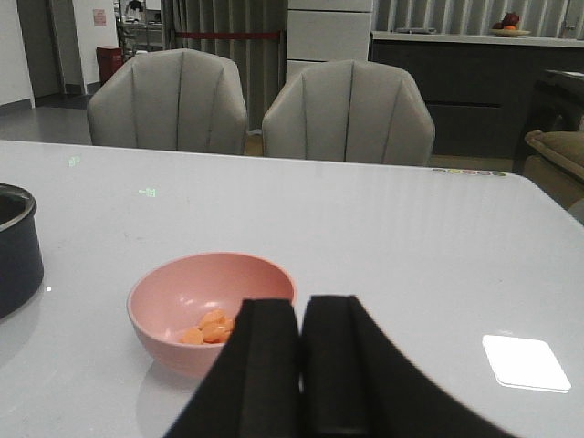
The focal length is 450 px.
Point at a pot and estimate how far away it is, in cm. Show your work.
Position in the image: (21, 262)
Edges: (21, 189), (21, 305)
Span in pixels = 305 - 189 = 116 px
Physical span: about 12.0 cm
Depth = focal length * physical span / span in pixels = 450 * 12.0 / 116 = 46.6 cm
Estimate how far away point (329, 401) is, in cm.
8.2
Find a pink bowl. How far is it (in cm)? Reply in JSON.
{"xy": [189, 286], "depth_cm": 42.0}
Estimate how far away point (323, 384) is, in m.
0.09
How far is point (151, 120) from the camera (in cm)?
142.1
